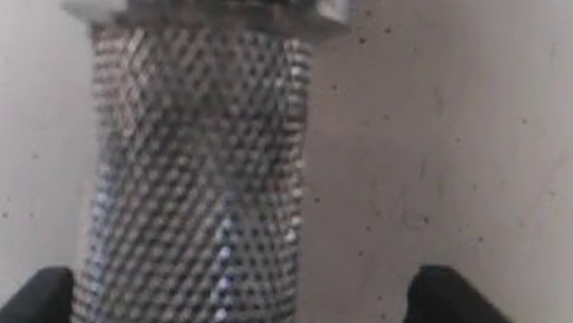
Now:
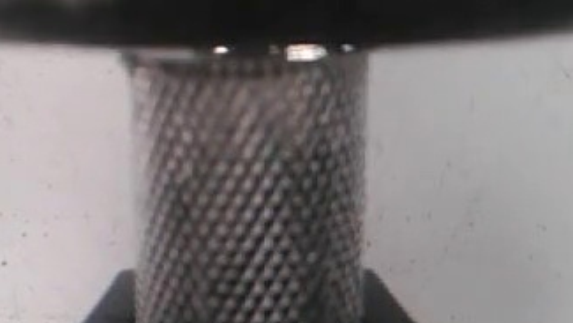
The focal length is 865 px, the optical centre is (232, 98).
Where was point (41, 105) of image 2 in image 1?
[21, 57]
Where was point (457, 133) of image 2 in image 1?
[535, 82]
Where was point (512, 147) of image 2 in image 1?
out of view
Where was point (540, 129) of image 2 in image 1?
out of view
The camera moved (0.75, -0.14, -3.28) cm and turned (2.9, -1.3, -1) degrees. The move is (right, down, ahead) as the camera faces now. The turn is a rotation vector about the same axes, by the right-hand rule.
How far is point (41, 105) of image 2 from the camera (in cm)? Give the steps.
In image 1: (21, 57)
Lens distortion: small
With the camera's turn undone = (21, 57) rotated by (-2.9, 1.3, 1) degrees = (42, 97)
Shift in y = 97 - 105 = -8 px, too small to triangulate
Depth by eye ~ 18.5 cm
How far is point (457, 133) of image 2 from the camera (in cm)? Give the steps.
In image 1: (535, 82)
Lens distortion: small
With the camera's turn undone = (535, 82) rotated by (-2.9, 1.3, 1) degrees = (557, 131)
Shift in x = 557 - 457 = 100 px
Pixels from centre = 557 - 232 = 325 px
Depth = (focal length * move right - pixels from centre * move ahead) / shift = (865 * 0.75 - 325 * (-3.28)) / 100 = (648.75 - (-1066)) / 100 = 1714.75 / 100 = 17.1 cm
